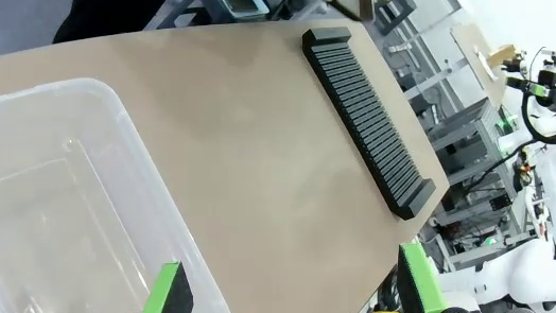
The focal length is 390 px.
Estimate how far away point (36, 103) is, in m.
0.36
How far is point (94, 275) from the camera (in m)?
0.41
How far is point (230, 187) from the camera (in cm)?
58.0
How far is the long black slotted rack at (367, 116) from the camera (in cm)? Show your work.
True span: about 48.1 cm
Edge pixels: (319, 28), (419, 211)
Apparent span = sqrt((419 - 319)^2 + (211 - 28)^2) = 209 px
Distance = focal length * true span / apparent span = 390 * 48.1 / 209 = 89.8 cm
